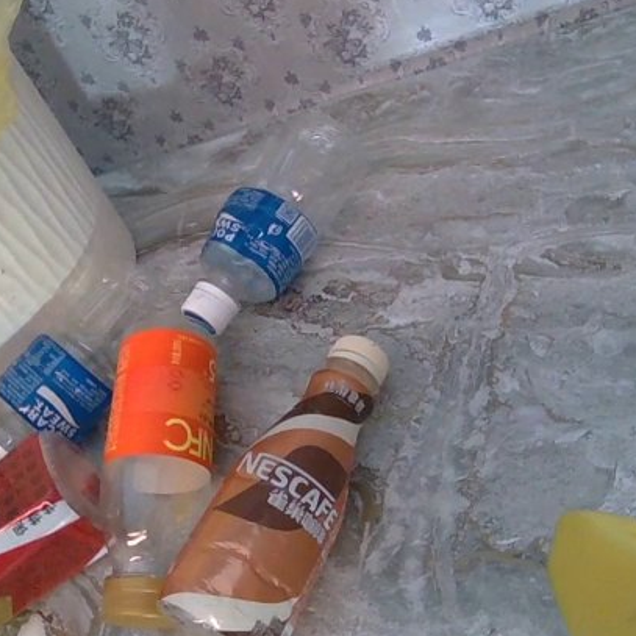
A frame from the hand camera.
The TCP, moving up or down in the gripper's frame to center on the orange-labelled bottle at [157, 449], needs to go 0.12 metres down.
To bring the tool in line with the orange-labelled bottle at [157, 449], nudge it left.
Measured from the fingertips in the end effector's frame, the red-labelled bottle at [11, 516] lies 0.12 metres to the left, 0.15 metres down and 0.16 metres forward.
